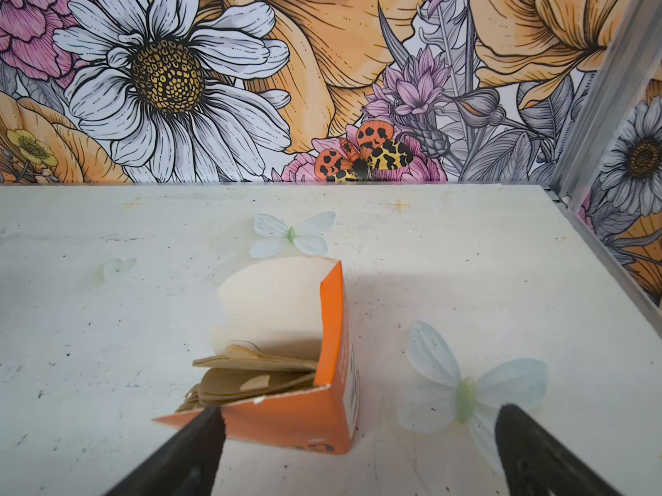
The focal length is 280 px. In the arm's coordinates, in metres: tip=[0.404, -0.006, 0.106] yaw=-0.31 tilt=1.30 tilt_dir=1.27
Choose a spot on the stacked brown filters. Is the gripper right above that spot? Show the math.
Stacked brown filters: pixel (250, 376)
Where the gripper would land: (364, 492)
Offset right in the picture ≈ -0.049 m
Offset up in the picture ≈ 0.026 m
Picture right, in the arm's axes = (cos(yaw), sin(yaw)) = (cos(-0.31), sin(-0.31)) = (0.952, -0.305)
Picture up, in the arm's axes = (-sin(yaw), cos(yaw)) = (0.305, 0.952)
Move = offset right × picture right + offset up × picture up = -0.049 × (0.952, -0.305) + 0.026 × (0.305, 0.952) = (-0.039, 0.040) m
New position = tip + move = (0.404, -0.006) + (-0.039, 0.040) = (0.365, 0.034) m
Distance to move = √((-0.039)² + 0.040²) = 0.056 m
Lined up (within 0.02 m)? 0.056 ≥ 0.02, so no
